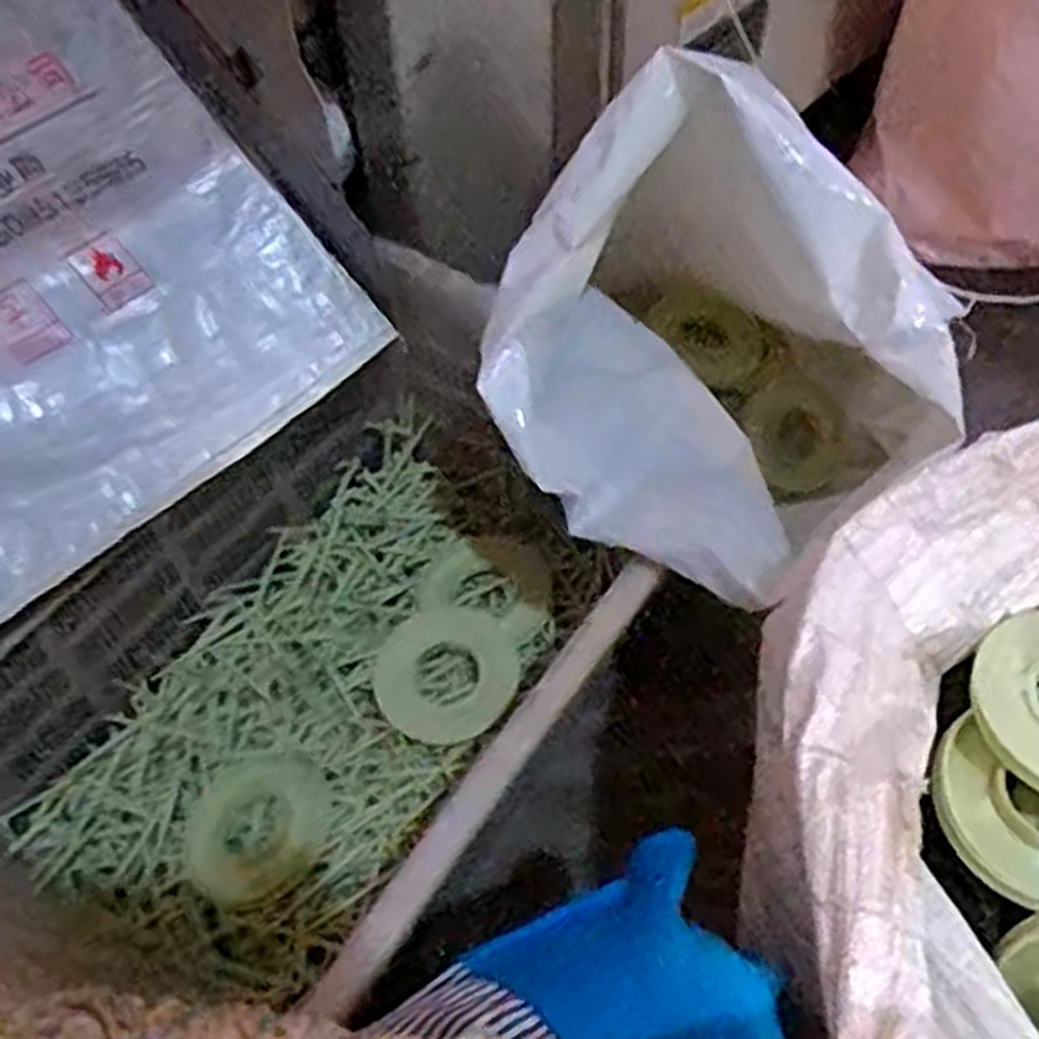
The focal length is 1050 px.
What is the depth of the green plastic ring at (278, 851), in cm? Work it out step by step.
Endpoints: (250, 756), (250, 904)
Actual size: about 12.8 cm
Size in the image = 904 - 756 = 148 px
Distance from the camera = focal length * actual size / size in the image = 1050 * 12.8 / 148 = 90.8 cm
